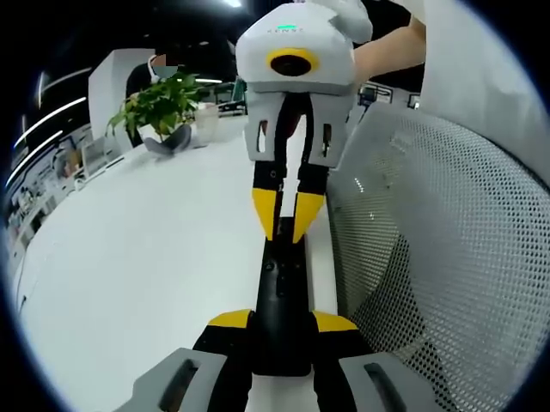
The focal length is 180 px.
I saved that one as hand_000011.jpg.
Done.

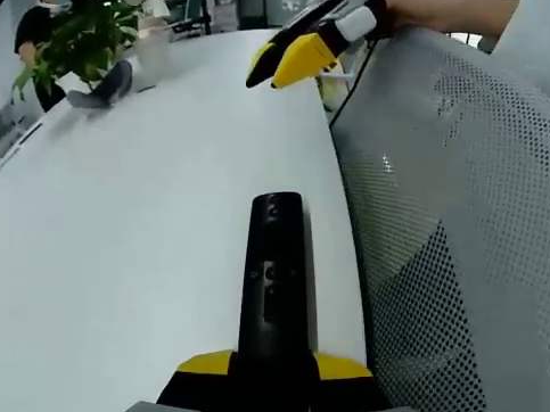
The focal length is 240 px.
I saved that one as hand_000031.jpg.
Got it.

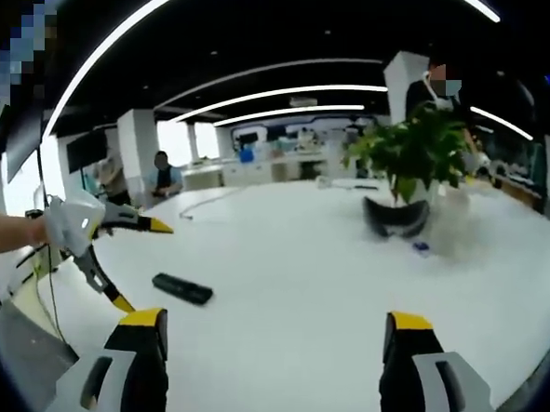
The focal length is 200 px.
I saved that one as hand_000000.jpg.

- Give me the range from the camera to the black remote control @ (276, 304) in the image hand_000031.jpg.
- 114 mm
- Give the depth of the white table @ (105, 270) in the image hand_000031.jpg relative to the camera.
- 154 mm
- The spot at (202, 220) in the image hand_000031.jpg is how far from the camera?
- 184 mm
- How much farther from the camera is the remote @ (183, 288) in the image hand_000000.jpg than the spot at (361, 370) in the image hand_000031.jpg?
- 224 mm
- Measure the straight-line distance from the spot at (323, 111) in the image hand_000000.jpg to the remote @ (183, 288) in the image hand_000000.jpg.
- 5519 mm
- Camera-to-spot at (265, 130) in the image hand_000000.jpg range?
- 5233 mm
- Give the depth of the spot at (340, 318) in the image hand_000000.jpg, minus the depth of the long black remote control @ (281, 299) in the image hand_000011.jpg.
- 113 mm
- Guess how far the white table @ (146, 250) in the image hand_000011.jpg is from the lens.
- 172 mm
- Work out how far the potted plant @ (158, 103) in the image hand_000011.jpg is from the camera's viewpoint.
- 385 mm
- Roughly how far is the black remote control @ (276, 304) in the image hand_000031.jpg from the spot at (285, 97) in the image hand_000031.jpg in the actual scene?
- 315 mm
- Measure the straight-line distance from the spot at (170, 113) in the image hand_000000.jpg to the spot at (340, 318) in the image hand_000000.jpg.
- 5475 mm
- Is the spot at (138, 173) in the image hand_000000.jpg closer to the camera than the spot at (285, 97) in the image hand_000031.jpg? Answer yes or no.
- no
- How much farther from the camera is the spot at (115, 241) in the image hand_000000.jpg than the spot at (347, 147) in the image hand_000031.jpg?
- 326 mm
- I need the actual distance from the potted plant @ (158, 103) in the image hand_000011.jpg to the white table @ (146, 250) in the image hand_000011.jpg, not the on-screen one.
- 526 mm
